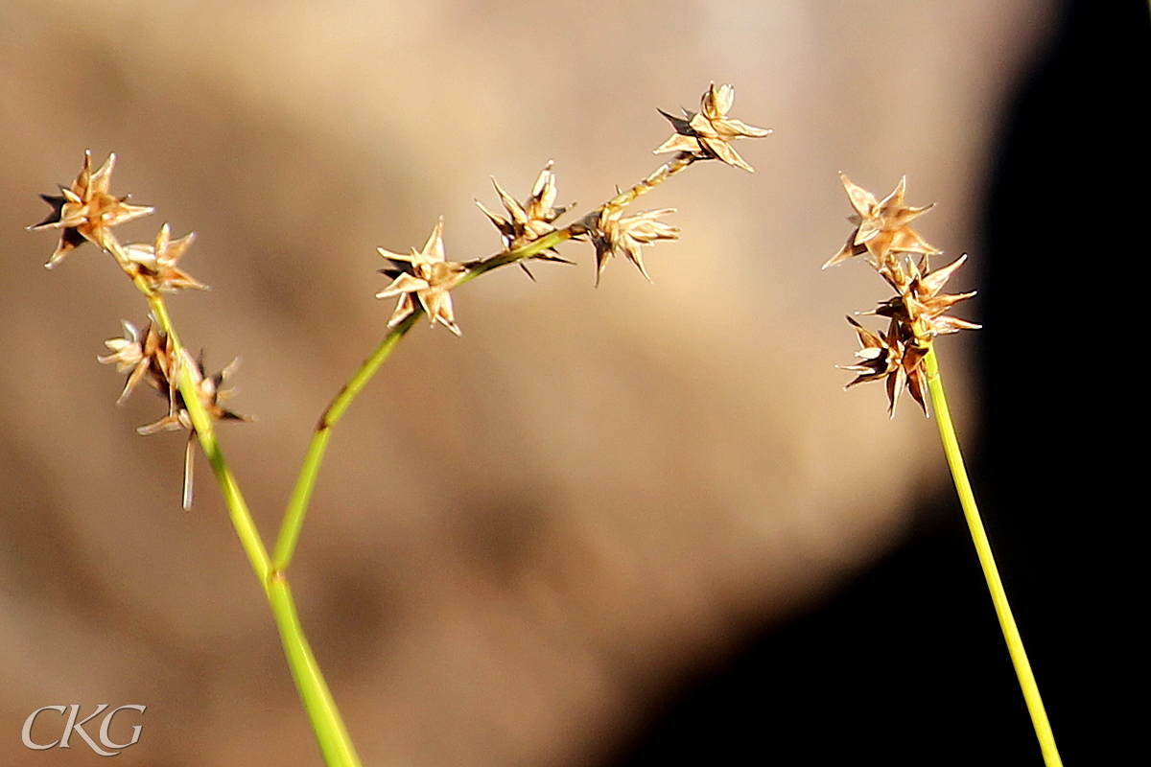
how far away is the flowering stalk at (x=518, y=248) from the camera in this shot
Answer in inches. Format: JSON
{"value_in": 3.7}

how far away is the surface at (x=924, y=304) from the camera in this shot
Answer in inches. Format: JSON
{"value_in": 3.7}

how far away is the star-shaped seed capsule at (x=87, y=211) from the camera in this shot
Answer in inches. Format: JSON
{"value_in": 3.5}

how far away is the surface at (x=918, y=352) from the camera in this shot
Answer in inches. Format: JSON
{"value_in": 3.7}

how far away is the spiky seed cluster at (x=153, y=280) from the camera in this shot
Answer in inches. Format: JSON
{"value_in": 3.6}

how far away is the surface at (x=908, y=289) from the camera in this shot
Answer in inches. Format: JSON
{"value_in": 3.7}

